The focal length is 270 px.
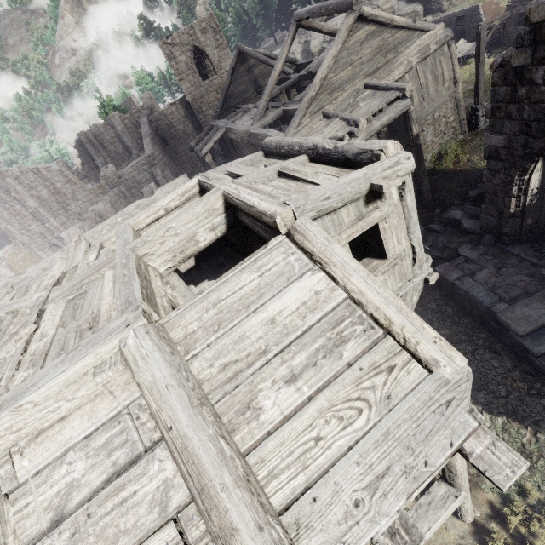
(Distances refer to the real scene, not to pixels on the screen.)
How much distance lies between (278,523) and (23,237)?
41.9 meters

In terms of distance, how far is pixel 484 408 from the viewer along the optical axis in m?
7.92

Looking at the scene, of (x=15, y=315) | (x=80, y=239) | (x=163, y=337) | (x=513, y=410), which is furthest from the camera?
(x=513, y=410)

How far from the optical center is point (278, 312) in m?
3.28

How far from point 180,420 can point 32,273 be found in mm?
8575

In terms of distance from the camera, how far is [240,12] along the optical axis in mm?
57875

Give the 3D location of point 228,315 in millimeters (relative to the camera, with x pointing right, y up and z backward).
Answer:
(-539, -529, -3350)

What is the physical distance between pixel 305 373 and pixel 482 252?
34.0ft

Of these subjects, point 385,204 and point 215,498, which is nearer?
point 215,498

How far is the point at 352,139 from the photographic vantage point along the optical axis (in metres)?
10.5

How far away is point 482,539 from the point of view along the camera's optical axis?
21.2 feet

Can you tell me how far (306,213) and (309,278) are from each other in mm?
1017

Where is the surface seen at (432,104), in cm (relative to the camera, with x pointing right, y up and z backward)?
(800, 843, -1366)

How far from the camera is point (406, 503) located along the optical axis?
3557mm

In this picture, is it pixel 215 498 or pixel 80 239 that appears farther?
pixel 80 239

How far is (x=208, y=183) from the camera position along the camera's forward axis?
6484mm

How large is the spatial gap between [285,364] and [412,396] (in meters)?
1.31

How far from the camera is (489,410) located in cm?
788

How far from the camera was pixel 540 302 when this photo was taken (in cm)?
793

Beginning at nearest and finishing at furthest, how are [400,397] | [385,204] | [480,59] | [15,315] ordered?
[400,397] < [385,204] < [15,315] < [480,59]

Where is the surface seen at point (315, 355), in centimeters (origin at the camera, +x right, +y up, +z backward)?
(48, -92, -303)

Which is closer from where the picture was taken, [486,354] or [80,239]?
[80,239]

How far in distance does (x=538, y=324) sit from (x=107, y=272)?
10.8 metres
